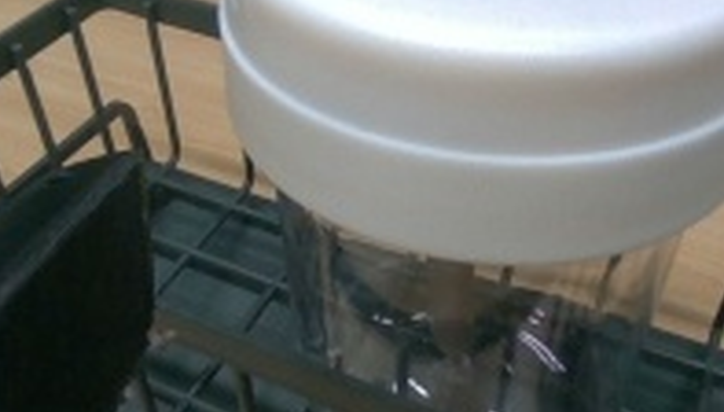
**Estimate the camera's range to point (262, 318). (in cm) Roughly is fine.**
Close to 22 cm.

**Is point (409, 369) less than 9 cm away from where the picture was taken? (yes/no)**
No.

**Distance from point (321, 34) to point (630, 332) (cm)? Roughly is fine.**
Around 7 cm, point to point.

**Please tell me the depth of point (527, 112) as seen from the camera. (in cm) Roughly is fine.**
I'd say 9 cm.

